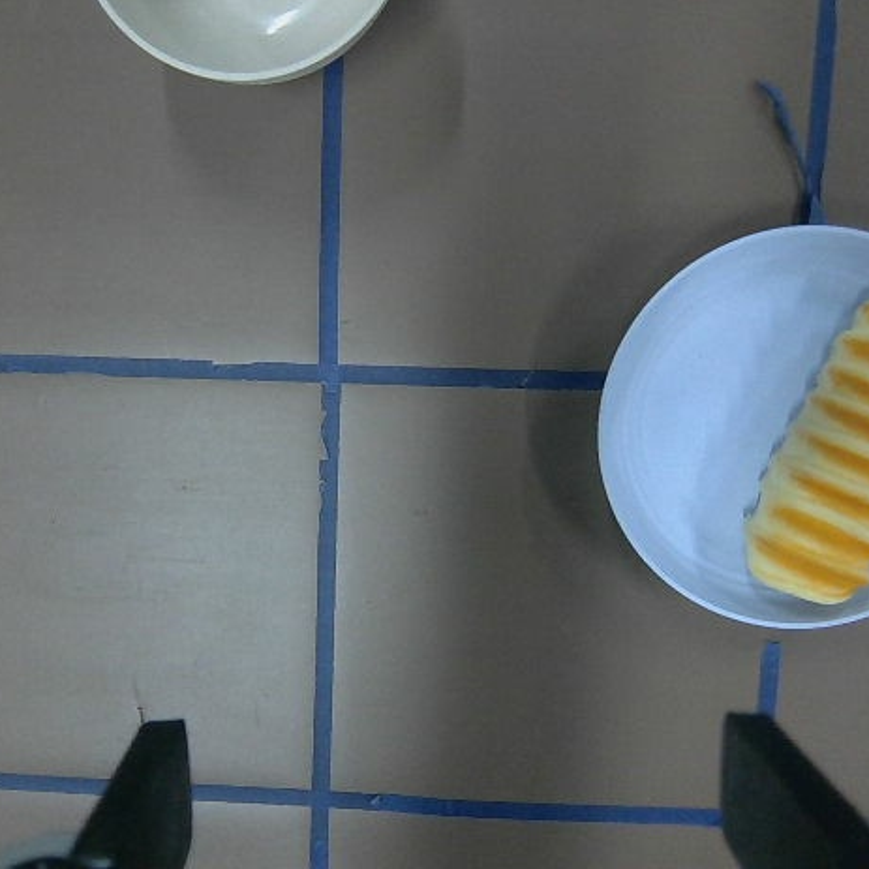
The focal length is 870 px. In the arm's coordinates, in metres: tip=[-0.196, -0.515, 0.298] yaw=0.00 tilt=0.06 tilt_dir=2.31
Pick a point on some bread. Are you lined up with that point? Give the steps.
Bread: at (851, 460)
Where the gripper would land: (435, 491)
Offset right in the picture ≈ 0.195 m
Offset up in the picture ≈ 0.018 m
Picture right, in the arm's axes = (cos(yaw), sin(yaw)) = (cos(0.00), sin(0.00)) = (1.000, 0.000)
Picture up, in the arm's axes = (-sin(yaw), cos(yaw)) = (0.000, 1.000)
Move = offset right × picture right + offset up × picture up = 0.195 × (1.000, 0.000) + 0.018 × (0.000, 1.000) = (0.195, 0.018) m
New position = tip + move = (-0.196, -0.515) + (0.195, 0.018) = (-0.001, -0.497) m
Length of the move = √(0.195² + 0.018²) = 0.196 m
Lined up (within 0.02 m)? 0.196 ≥ 0.02, so no
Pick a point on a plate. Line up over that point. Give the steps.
Plate: at (241, 25)
Where the gripper would land: (435, 491)
Offset right in the picture ≈ -0.093 m
Offset up in the picture ≈ 0.239 m
Picture right, in the arm's axes = (cos(yaw), sin(yaw)) = (cos(0.00), sin(0.00)) = (1.000, 0.000)
Picture up, in the arm's axes = (-sin(yaw), cos(yaw)) = (0.000, 1.000)
Move = offset right × picture right + offset up × picture up = -0.093 × (1.000, 0.000) + 0.239 × (0.000, 1.000) = (-0.093, 0.239) m
New position = tip + move = (-0.196, -0.515) + (-0.093, 0.239) = (-0.289, -0.276) m
Length of the move = √((-0.093)² + 0.239²) = 0.256 m
Lined up before the move (within 0.02 m)? 0.256 ≥ 0.02, so no
